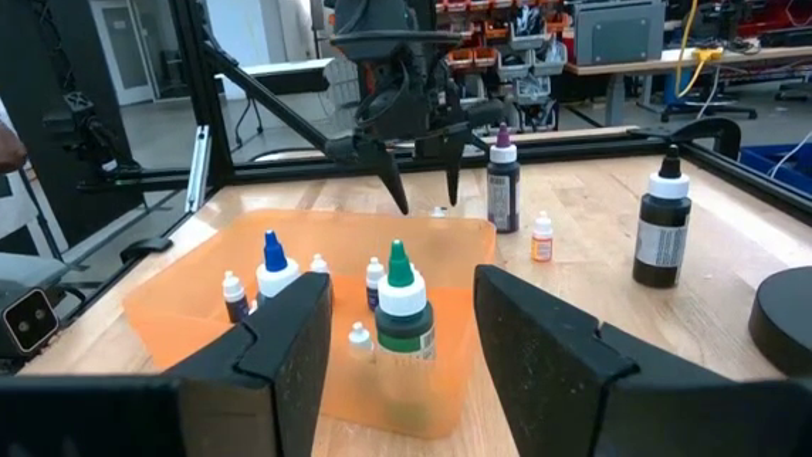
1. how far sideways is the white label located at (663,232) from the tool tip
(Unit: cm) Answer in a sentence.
In the left-right direction, the white label located at (663,232) is displaced from the claw by 24 centimeters right.
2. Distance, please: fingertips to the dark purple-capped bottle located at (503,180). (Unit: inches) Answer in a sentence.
The distance separating the dark purple-capped bottle located at (503,180) from the fingertips is 16 inches.
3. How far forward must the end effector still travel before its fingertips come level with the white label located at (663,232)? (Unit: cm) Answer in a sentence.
Looking down the gripper's axis, the fingertips are behind the white label located at (663,232) by 25 centimeters.
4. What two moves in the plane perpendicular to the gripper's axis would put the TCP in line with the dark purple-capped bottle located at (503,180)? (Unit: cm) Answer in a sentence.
The alignment correction needed for the dark purple-capped bottle located at (503,180) in the gripper's frame is 14 centimeters right and 10 centimeters down.
